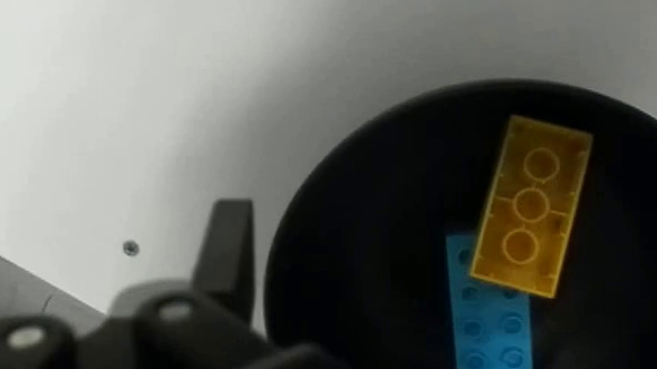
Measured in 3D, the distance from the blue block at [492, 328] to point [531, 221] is 0.065 m.
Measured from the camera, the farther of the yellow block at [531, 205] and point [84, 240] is point [84, 240].
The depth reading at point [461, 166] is 0.335 m.
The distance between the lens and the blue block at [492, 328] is 0.340 m.
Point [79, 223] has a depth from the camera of 0.372 m.
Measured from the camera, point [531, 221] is 0.295 m away.
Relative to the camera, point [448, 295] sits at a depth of 0.358 m.
